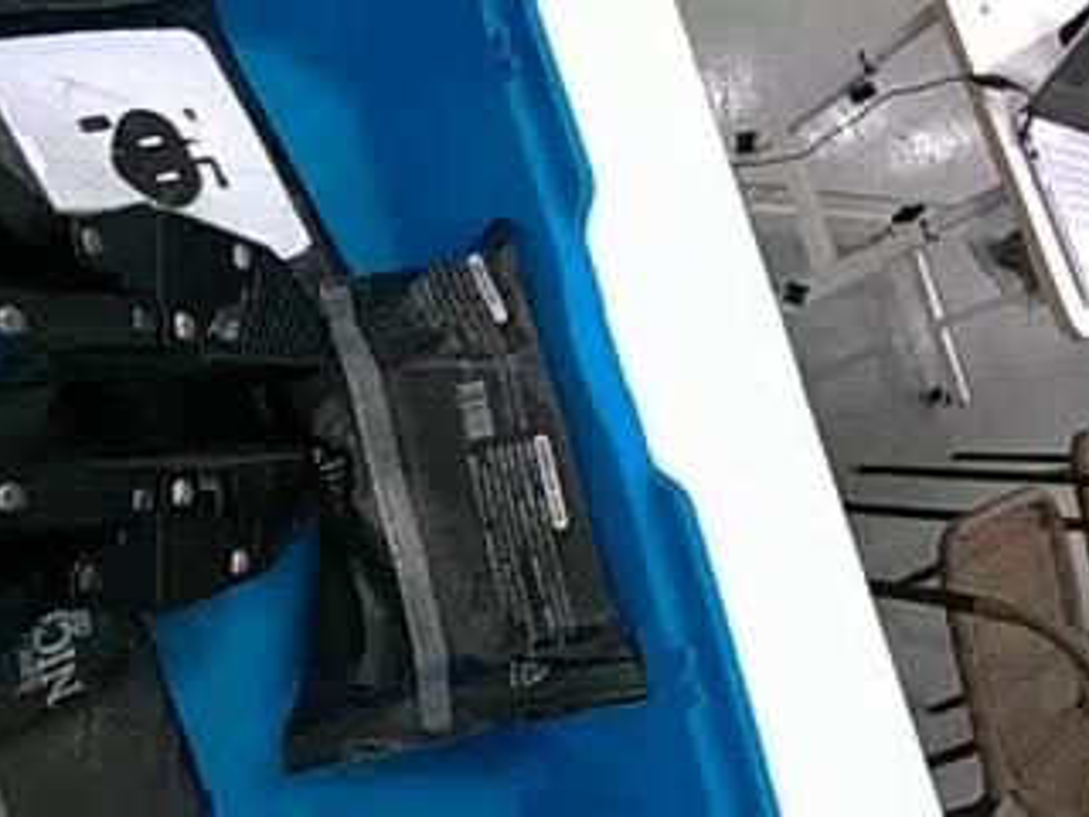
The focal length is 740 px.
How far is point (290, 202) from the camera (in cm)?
20.8
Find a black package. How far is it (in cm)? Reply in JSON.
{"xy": [474, 638], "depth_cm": 17.9}
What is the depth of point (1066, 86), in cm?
86.6
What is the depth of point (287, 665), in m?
0.197
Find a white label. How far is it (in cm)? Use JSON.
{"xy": [66, 79], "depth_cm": 18.1}
